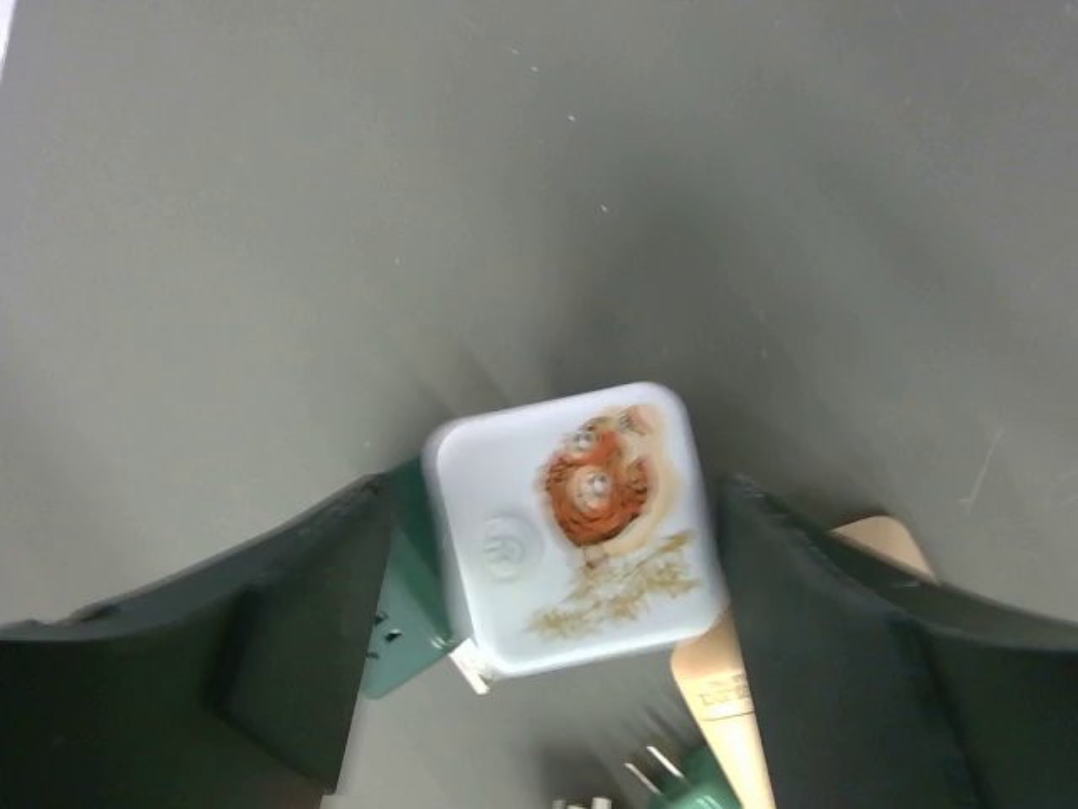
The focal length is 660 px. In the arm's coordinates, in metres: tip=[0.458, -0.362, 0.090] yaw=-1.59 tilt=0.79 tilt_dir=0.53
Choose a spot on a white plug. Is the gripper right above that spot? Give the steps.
White plug: at (571, 528)
Spot straight below the gripper: (551, 490)
Offset right in the picture ≈ 0.009 m
Offset up in the picture ≈ -0.004 m
Picture right, in the arm's axes = (cos(yaw), sin(yaw)) = (cos(-1.59), sin(-1.59)) = (-0.019, -1.000)
Picture up, in the arm's axes = (-sin(yaw), cos(yaw)) = (1.000, -0.019)
Move = offset right × picture right + offset up × picture up = 0.009 × (-0.019, -1.000) + (-0.004) × (1.000, -0.019) = (-0.004, -0.009) m
Goal = tip + move = (0.458, -0.362) + (-0.004, -0.009) = (0.454, -0.371) m
Length of the move = √((-0.004)² + (-0.009)²) = 0.010 m
Lined up (within 0.02 m)? 0.010 < 0.02, so yes
